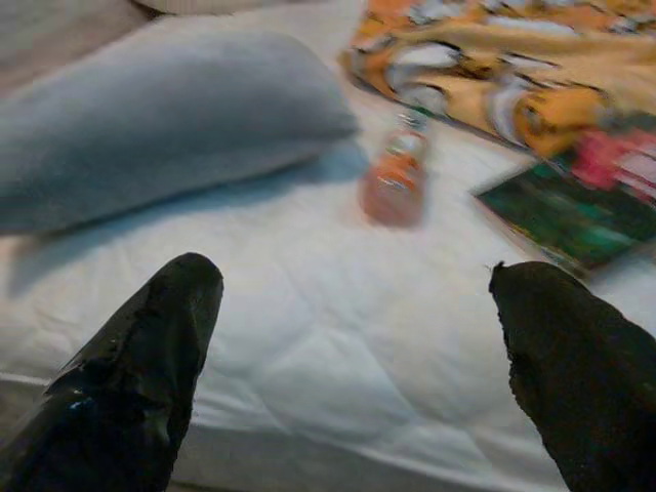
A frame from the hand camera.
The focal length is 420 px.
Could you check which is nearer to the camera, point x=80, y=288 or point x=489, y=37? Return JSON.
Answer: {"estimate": "point x=80, y=288"}
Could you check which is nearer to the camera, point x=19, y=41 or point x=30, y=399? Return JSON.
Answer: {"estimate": "point x=30, y=399"}
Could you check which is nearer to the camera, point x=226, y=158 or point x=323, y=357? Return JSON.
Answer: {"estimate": "point x=323, y=357"}
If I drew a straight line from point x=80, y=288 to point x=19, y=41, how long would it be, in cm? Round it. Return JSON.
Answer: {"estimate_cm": 82}
